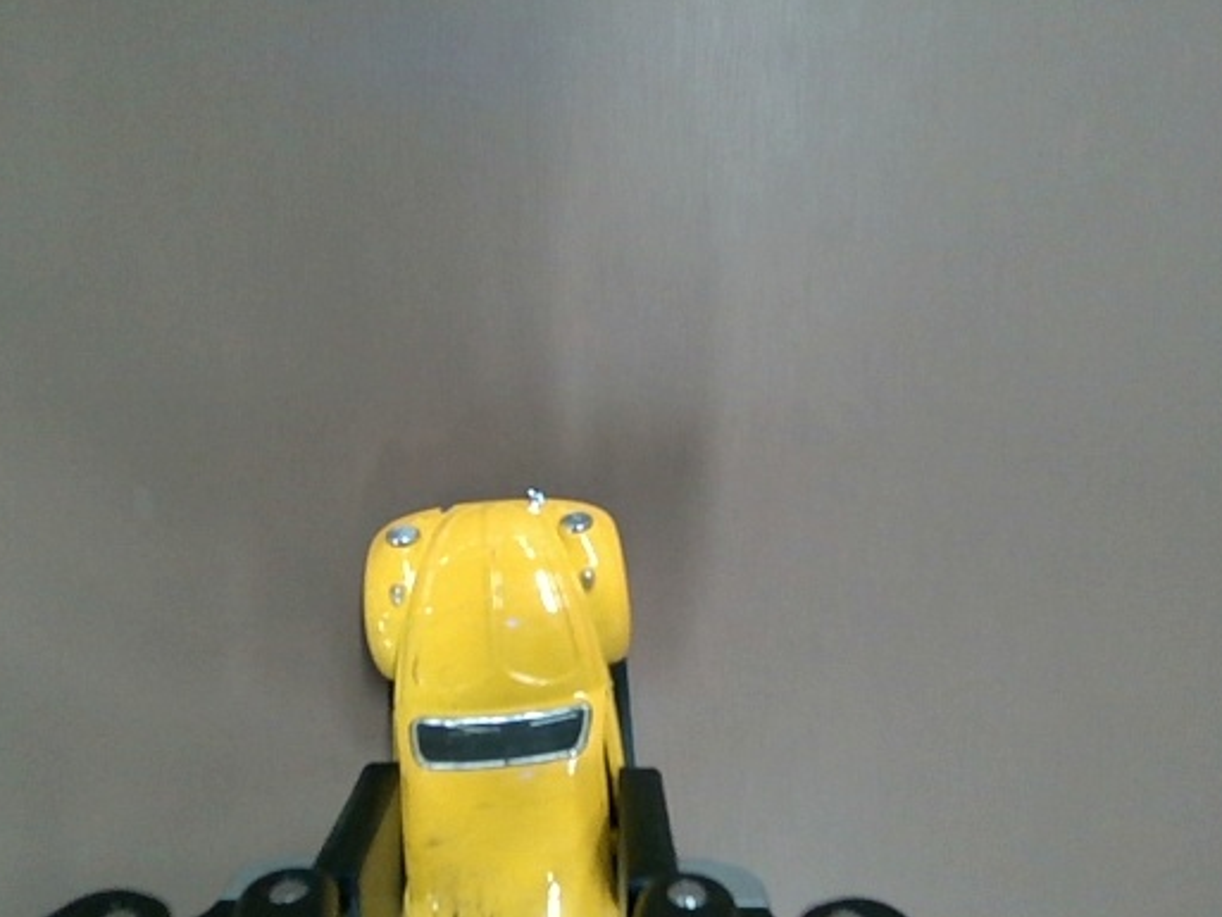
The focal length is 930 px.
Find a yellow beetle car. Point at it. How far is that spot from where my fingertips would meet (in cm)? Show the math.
Where the fingertips would meet: at (517, 820), depth ≈ 16.4 cm
Yellow beetle car: at (494, 599), depth ≈ 14.6 cm
Forward = object depth - fingertip depth = 14.6 - 16.4 = -1.8 cm
Right of the fingertips ≈ -0.2 cm
Down from the fingertips ≈ -4.2 cm
Total distance = √(forward² + right² + down²) = √((-1.8)² + (-0.2)² + (-4.2)²) = 4.6 cm
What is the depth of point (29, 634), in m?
0.177
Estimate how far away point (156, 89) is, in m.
0.173
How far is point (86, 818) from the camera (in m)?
0.179
